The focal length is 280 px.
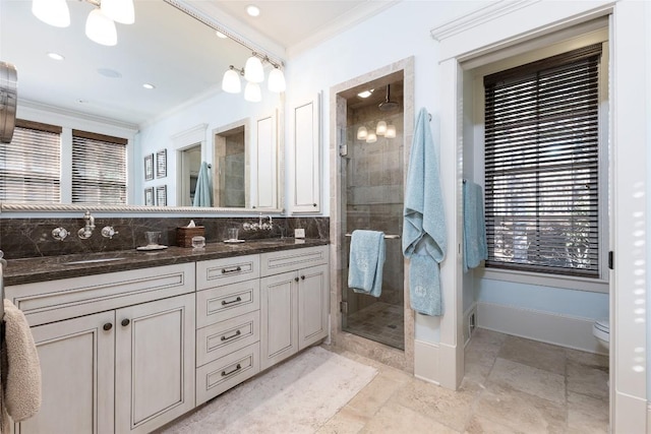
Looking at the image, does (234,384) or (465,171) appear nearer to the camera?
(234,384)

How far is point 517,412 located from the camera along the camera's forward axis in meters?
1.62

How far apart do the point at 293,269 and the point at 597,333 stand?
2.14 m

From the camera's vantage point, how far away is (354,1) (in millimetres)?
2131

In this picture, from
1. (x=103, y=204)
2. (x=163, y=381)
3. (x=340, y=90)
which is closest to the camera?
(x=163, y=381)

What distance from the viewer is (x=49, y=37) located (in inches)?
59.5

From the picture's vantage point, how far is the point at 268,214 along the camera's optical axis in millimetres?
2621

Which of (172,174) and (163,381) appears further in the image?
(172,174)

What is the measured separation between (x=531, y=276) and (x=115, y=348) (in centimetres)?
315

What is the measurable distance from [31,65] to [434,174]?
2.31 meters

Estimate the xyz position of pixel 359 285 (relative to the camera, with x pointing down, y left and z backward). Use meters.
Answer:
(0.54, -0.27, -2.26)

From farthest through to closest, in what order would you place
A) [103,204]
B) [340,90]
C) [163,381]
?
1. [340,90]
2. [103,204]
3. [163,381]

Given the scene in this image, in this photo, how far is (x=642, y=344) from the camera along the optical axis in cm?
130

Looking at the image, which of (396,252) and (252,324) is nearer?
(252,324)

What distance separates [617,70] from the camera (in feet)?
4.43

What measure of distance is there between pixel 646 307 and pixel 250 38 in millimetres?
3064

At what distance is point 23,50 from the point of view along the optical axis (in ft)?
4.78

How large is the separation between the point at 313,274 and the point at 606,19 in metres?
2.29

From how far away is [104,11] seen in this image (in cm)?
156

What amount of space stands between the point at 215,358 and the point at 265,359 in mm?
397

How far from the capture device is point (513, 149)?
107 inches

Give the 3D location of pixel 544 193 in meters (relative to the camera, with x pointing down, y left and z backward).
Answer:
(-0.21, -1.98, -2.56)

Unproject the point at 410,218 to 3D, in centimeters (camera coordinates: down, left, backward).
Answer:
(1, -56, -188)
